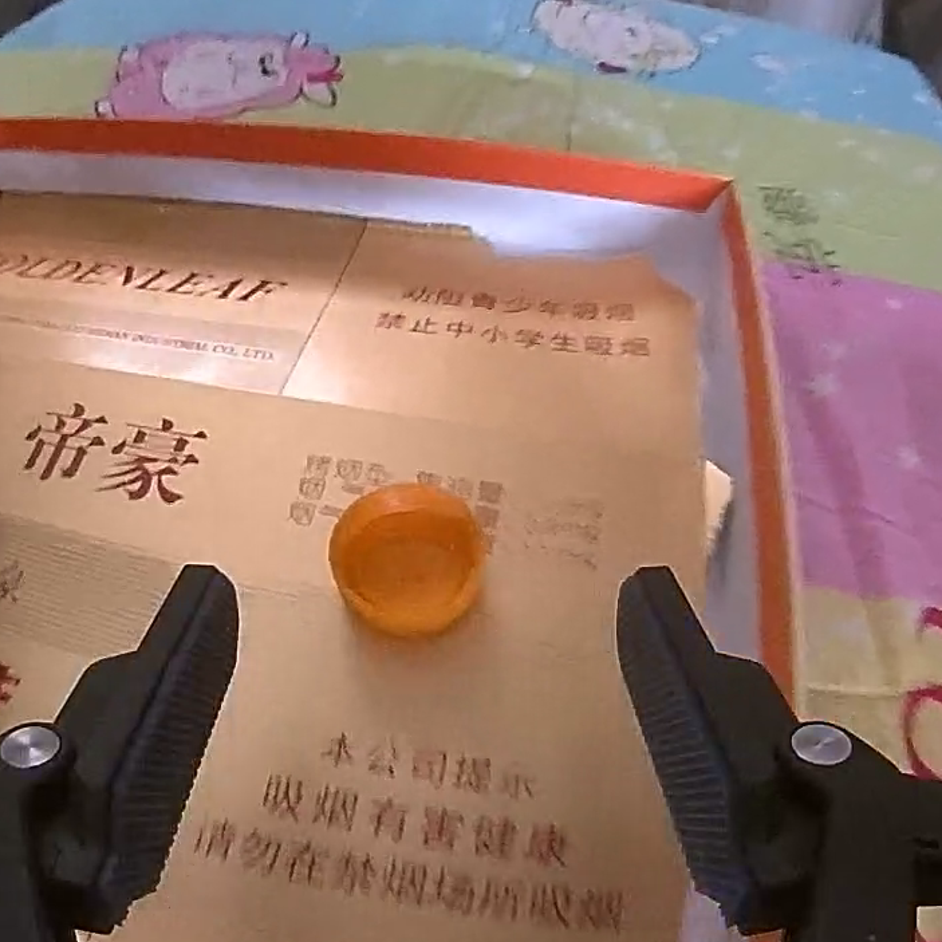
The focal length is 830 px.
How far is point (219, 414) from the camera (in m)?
0.20
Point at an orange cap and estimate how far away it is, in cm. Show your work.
Position in the image: (408, 548)
Edge pixels: (330, 560), (483, 560)
Span in the image = 483 - 330 = 153 px
True span ~ 3.0 cm
Depth = focal length * true span / span in the image = 830 * 3.0 / 153 = 16.3 cm
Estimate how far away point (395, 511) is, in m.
0.16
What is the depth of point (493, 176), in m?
0.24
